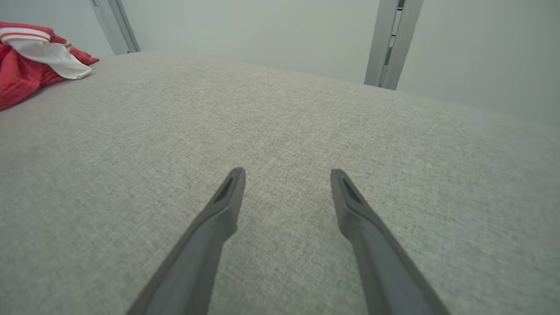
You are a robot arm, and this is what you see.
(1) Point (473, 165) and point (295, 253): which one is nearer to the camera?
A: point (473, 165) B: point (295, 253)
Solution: B: point (295, 253)
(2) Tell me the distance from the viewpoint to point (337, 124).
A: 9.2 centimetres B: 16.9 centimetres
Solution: B: 16.9 centimetres
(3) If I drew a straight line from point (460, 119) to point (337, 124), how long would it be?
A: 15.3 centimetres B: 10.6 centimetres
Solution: B: 10.6 centimetres
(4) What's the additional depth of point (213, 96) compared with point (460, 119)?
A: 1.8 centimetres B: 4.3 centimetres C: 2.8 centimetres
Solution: B: 4.3 centimetres
